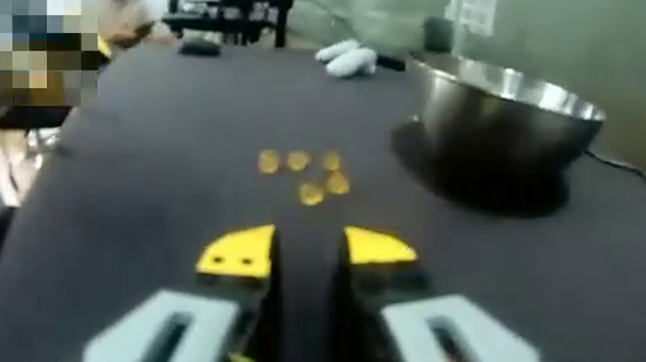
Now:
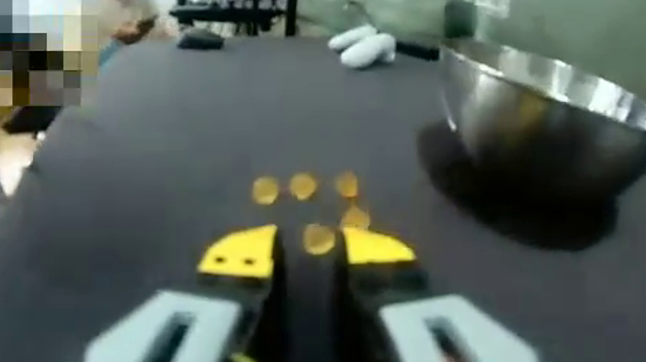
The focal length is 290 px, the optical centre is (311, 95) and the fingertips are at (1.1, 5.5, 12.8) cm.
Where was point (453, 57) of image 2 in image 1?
[417, 66]
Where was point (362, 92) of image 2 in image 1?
[346, 99]
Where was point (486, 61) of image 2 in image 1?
[452, 70]
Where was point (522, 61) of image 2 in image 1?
[478, 70]
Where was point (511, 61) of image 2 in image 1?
[469, 70]
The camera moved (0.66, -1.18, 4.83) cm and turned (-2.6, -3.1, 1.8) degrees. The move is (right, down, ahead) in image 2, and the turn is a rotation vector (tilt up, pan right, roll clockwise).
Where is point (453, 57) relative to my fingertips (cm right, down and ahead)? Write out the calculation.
In image 1: (417, 66)
Lens distortion: too large to triangulate
Estimated depth ≈ 15.4 cm
Right of the camera ≈ 8.3 cm
Down from the camera ≈ -2.3 cm
Offset = (right, down, depth) - fingertips = (8.3, -2.3, 15.4) - (1.1, 5.5, 12.8) = (7.2, -7.8, 2.6) cm
Between the fingers? no
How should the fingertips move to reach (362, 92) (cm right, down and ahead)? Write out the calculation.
In image 1: (346, 99)
Lens distortion: small
With the camera's turn undone = (346, 99) rotated by (2.6, 3.1, -1.8) degrees = (362, 84)
Parallax in y = 84 - 92 = -8 px, too small to triangulate
Estimated depth ≈ 35.6 cm
Right of the camera ≈ 6.4 cm
Down from the camera ≈ -0.3 cm
Offset = (right, down, depth) - fingertips = (6.4, -0.3, 35.6) - (1.1, 5.5, 12.8) = (5.3, -5.8, 22.8) cm
Between the fingers? no
